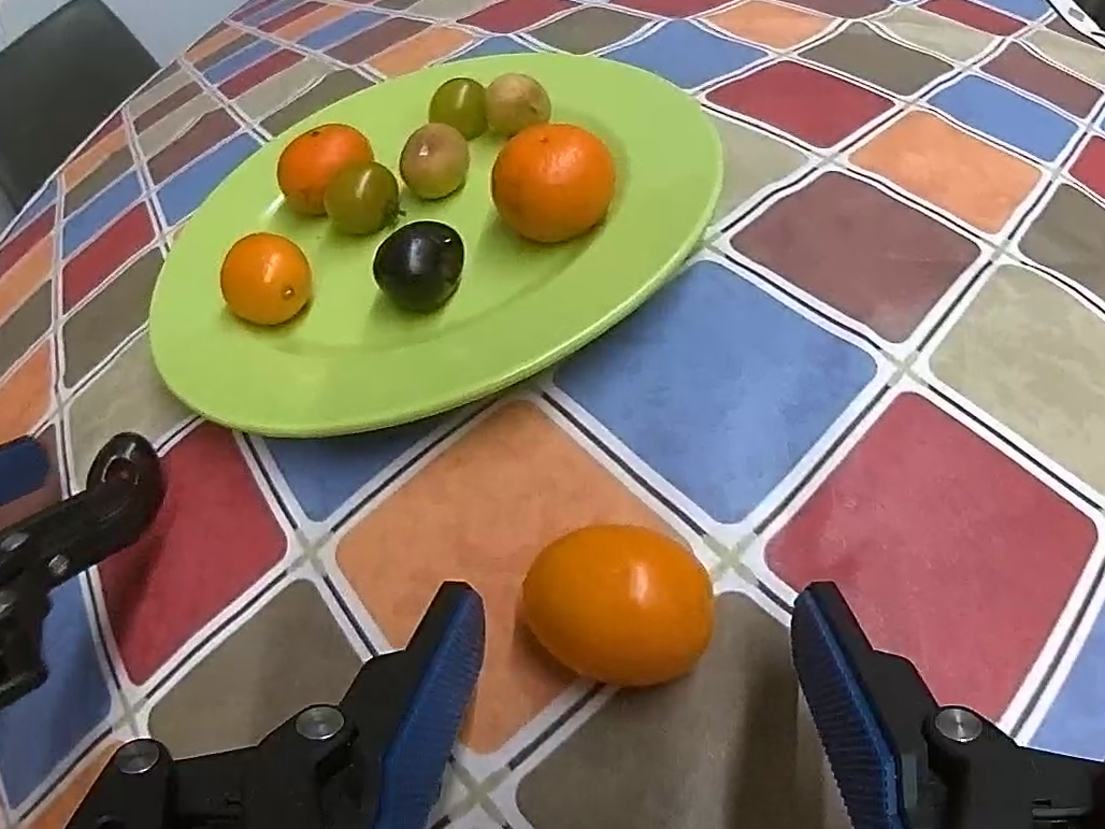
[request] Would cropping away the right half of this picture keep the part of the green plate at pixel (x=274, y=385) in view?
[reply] yes
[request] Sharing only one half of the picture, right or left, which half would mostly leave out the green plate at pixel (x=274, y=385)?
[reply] right
